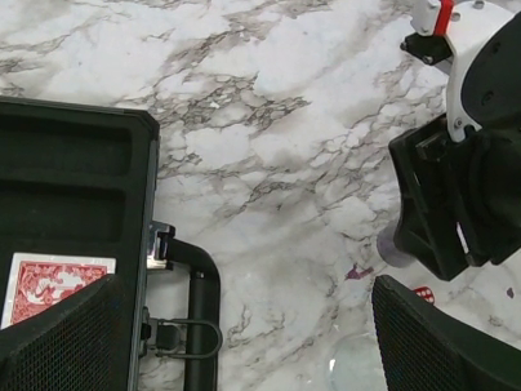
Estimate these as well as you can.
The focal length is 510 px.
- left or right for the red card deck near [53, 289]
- Left.
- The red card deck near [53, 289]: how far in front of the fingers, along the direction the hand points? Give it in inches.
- 3.7 inches.
